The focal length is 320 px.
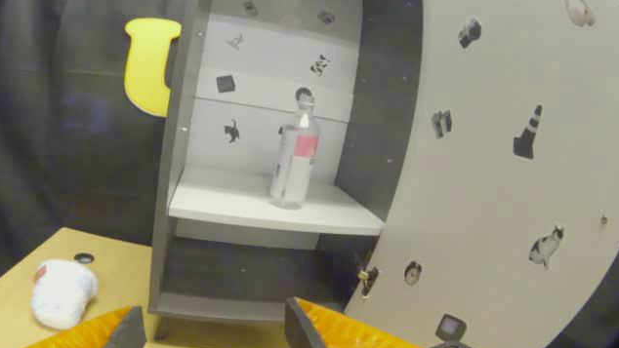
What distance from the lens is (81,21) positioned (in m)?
0.636

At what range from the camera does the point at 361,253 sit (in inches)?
23.46

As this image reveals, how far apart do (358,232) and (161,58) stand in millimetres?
719

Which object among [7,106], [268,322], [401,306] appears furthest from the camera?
[7,106]

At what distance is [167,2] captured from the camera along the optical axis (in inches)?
28.36

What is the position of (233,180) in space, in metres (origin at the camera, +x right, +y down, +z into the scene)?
(-0.161, 0.017, 0.652)

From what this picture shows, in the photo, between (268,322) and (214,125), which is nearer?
(268,322)

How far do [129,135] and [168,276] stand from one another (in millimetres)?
487

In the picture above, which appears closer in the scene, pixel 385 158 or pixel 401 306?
pixel 401 306

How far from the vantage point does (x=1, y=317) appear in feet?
1.113

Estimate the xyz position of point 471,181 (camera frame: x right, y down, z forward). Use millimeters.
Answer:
(214, 15, 368)

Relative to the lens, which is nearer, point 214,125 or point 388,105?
point 388,105

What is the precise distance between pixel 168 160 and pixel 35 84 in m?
0.704

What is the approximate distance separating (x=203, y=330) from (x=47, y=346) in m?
0.626

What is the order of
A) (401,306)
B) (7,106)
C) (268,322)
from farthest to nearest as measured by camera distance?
(7,106) → (268,322) → (401,306)

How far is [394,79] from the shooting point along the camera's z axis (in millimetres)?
582

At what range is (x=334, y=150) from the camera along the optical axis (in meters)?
0.793

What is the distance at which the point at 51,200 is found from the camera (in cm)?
74.5

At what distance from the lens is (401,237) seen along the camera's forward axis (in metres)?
0.488

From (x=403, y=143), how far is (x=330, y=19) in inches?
16.68

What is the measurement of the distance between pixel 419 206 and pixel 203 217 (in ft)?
1.089

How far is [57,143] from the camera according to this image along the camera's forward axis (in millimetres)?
700

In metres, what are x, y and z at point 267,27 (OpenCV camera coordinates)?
(-0.081, -0.395, 0.665)
